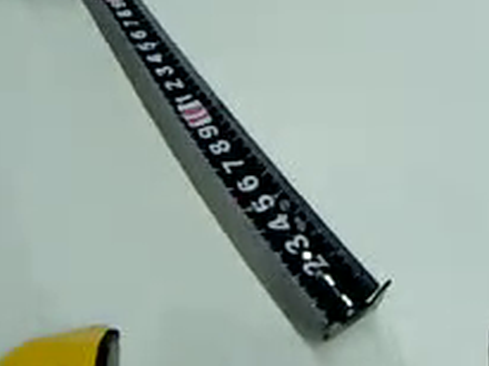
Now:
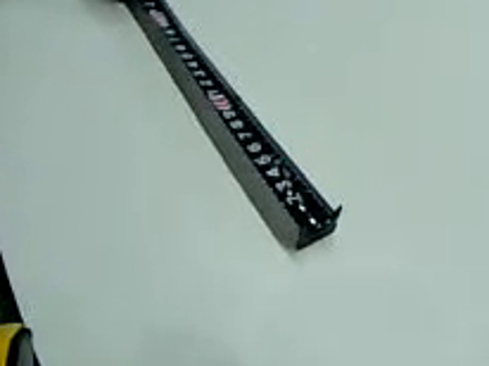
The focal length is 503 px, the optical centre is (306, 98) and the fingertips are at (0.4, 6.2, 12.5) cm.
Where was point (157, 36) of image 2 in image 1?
[108, 20]
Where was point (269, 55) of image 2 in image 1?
[254, 23]
